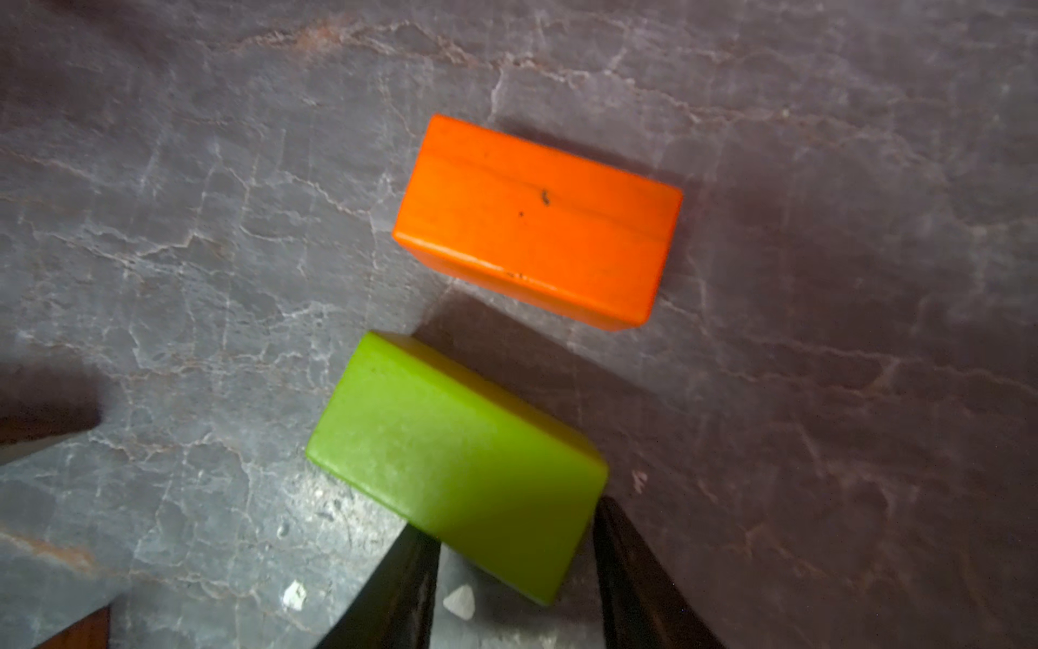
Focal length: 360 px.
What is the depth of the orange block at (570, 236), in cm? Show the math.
Physical size ≈ 5.9 cm
Edge pixels: (407, 185), (664, 266)
Size in pixels = √((664 - 407)² + (266 - 185)²) = 269 px
Distance = focal length × physical size / size in pixels = 360 × 5.9 / 269 = 7.9 cm
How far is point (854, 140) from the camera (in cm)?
10.8
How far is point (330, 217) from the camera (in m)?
0.11
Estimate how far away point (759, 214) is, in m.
0.11
